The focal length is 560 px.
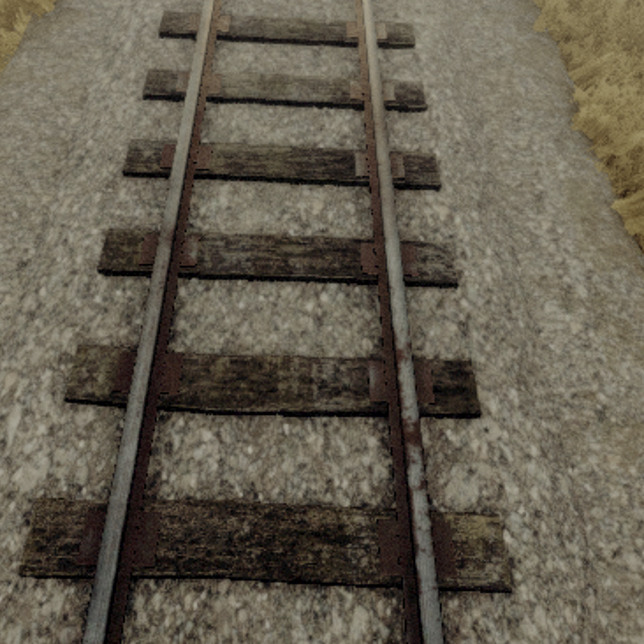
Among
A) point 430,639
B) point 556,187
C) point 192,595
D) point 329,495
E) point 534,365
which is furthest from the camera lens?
point 556,187

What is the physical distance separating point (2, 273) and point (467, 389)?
3321 millimetres

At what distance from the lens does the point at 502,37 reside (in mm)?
6308

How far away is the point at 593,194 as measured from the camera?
199 inches

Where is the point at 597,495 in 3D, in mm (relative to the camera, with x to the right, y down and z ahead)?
(1625, 1042, 3417)

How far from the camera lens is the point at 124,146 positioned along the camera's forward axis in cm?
462

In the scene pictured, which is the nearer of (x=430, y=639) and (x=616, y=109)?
(x=430, y=639)

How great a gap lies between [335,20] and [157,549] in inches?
208

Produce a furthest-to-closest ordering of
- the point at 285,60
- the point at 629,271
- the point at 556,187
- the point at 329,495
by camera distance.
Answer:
the point at 285,60, the point at 556,187, the point at 629,271, the point at 329,495

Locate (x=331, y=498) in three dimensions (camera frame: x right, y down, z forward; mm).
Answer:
(45, 989, 3085)

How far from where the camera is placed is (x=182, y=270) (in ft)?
12.6

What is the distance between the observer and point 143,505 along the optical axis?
290 centimetres

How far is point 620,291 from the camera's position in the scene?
4.41 m

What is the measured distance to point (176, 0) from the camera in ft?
19.6

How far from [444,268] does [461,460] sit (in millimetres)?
1413

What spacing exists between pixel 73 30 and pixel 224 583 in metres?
5.65

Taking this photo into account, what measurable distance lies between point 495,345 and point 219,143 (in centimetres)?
269

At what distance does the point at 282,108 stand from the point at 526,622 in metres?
4.29

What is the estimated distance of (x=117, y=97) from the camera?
16.4 feet

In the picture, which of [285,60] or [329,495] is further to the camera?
[285,60]

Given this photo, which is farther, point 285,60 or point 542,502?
point 285,60

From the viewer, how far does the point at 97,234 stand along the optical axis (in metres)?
4.04

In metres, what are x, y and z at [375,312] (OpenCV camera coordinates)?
(0.35, -0.05, 3.85)
